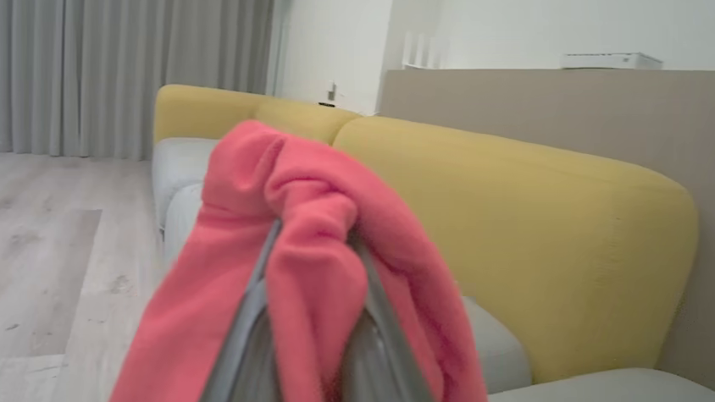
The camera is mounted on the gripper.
### Report the depth value at pixel x=672, y=154. Give it in centimetres.
Around 93.8 centimeters.

### Report the depth value at pixel x=173, y=188. Give it in centimetres.
Around 152.7 centimeters.

### Report the depth value at pixel x=80, y=107. Give it in centimetres.
Around 296.1 centimeters.

### Report the depth value at pixel x=584, y=338. Give it in centimetres.
Around 79.4 centimeters.

### Report the depth value at pixel x=61, y=365. Give it in centimetres.
Around 94.5 centimeters.

### Report the depth value at pixel x=6, y=189. Give it in centimetres.
Around 205.4 centimeters.

